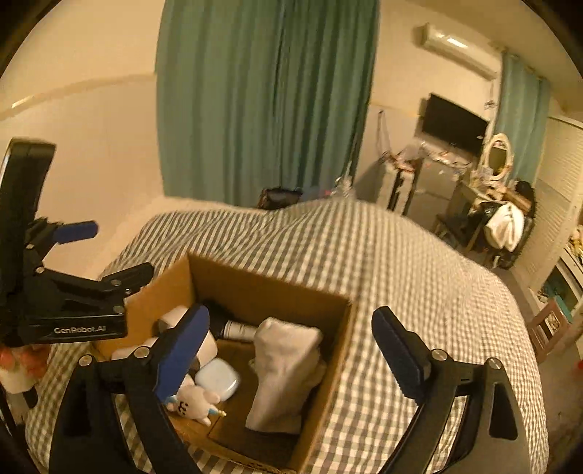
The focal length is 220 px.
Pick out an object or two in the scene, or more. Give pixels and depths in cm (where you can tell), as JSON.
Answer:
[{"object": "pale blue case", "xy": [218, 379], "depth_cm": 20.5}, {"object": "folded white sock", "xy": [286, 368], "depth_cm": 19.4}, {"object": "grey-and-white checked bedspread", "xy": [401, 263], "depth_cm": 44.2}, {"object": "TV", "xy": [454, 124], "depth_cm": 152.1}, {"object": "brown cardboard box", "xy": [330, 365]}, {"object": "round mirror", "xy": [497, 157]}]

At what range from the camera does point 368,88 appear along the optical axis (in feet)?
5.559

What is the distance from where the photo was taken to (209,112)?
3.613 ft

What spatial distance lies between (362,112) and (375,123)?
0.556 feet

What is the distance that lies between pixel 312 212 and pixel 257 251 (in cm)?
19.0

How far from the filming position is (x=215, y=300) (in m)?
0.295

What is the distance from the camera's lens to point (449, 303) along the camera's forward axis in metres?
0.436

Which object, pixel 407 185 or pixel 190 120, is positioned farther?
pixel 407 185

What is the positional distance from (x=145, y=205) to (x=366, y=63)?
222.5cm

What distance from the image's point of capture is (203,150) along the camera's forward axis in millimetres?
1179

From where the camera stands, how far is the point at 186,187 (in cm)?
114.8

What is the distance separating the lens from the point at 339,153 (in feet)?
7.129

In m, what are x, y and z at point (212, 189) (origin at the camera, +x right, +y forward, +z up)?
(-0.523, 1.404, 0.364)

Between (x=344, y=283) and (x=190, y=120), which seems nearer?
(x=344, y=283)

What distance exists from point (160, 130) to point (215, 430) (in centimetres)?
105.8

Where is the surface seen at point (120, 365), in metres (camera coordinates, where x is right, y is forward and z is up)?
(-0.068, 0.060, -0.048)

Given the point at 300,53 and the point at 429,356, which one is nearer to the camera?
the point at 429,356

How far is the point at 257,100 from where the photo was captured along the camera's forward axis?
162.5 centimetres
